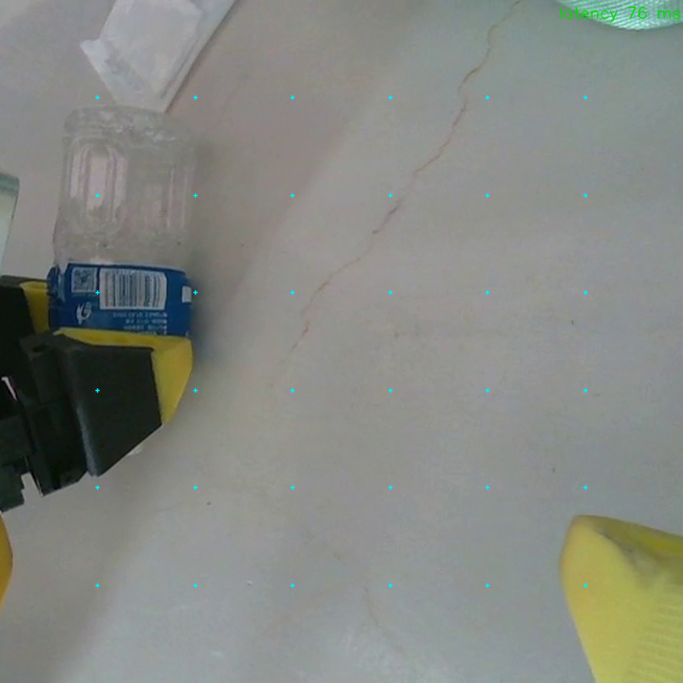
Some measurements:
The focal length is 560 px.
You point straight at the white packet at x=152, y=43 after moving 76 mm left and 82 mm up.
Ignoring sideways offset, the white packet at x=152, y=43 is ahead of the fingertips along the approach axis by 291 mm.
